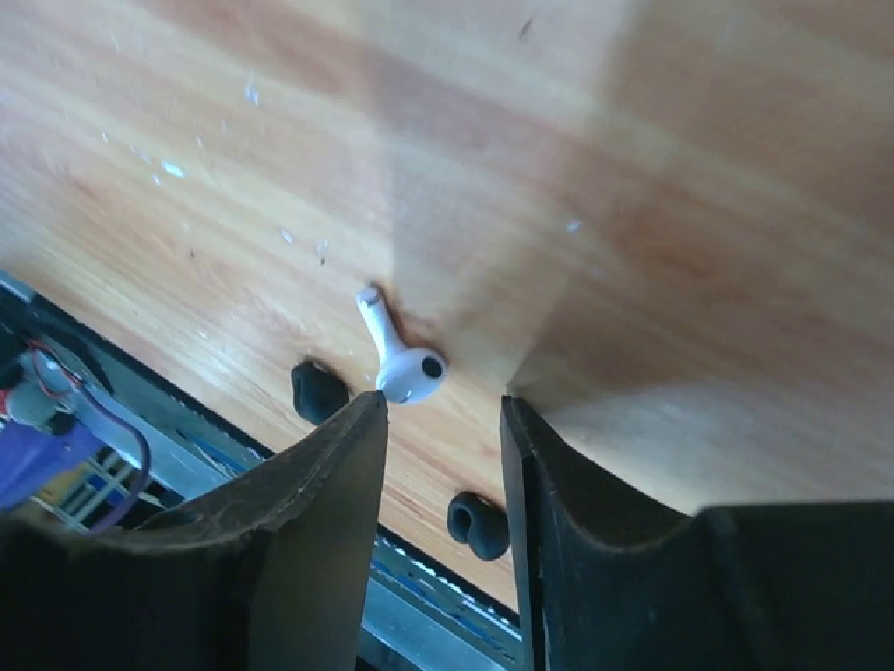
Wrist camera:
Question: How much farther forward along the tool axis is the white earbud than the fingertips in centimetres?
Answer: Roughly 0.6 cm ahead of the tips.

